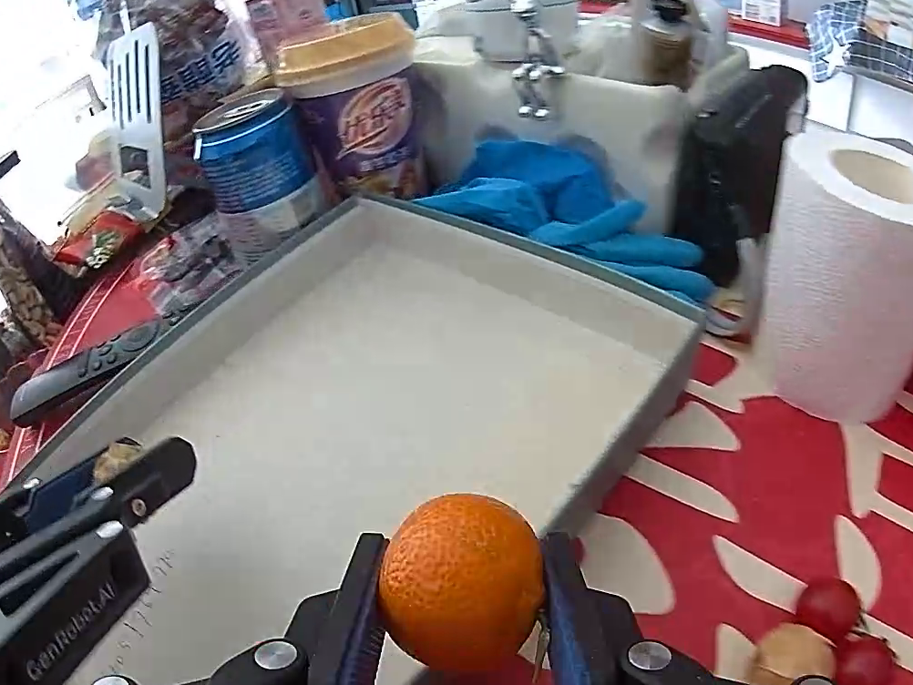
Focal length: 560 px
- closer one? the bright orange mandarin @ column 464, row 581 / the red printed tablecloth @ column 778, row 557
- the bright orange mandarin
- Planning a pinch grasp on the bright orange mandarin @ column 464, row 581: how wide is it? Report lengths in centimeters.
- 3.2 cm
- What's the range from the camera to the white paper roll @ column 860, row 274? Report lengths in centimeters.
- 15.2 cm
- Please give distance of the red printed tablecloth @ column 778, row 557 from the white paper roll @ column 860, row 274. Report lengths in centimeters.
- 10.2 cm
